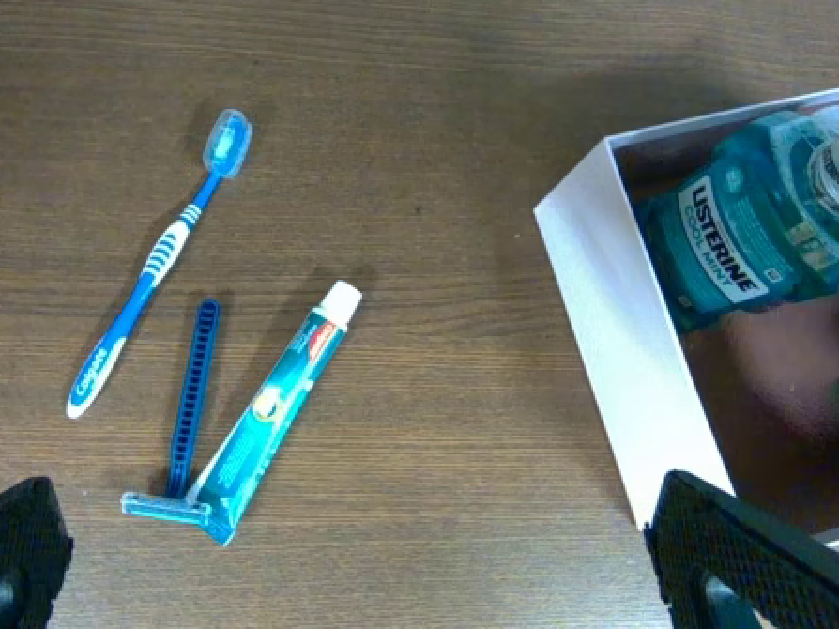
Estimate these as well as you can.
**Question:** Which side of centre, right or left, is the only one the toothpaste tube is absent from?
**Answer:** Right

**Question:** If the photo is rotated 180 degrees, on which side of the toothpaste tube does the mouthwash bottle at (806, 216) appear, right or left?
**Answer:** Left

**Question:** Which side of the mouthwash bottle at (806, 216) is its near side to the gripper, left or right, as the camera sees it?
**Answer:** Left

